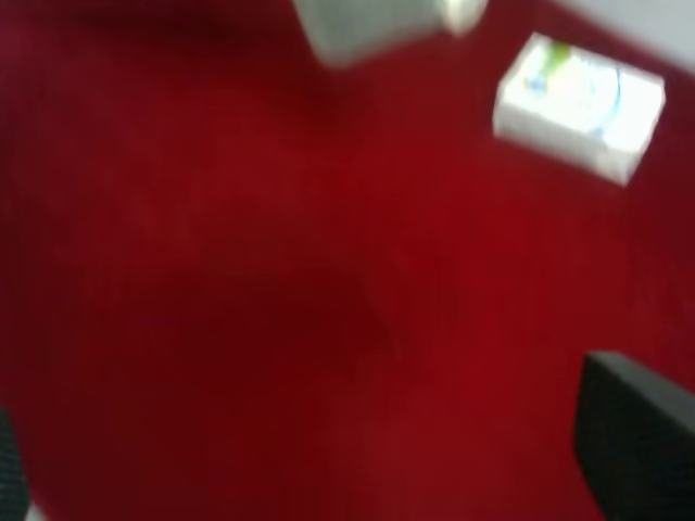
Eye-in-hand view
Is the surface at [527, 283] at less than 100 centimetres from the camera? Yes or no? Yes.
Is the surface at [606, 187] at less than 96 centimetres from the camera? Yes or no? Yes.
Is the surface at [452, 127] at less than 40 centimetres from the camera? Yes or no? No.
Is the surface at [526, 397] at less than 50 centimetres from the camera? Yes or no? Yes.
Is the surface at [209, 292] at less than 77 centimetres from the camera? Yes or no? Yes.
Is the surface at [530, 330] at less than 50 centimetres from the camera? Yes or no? Yes.
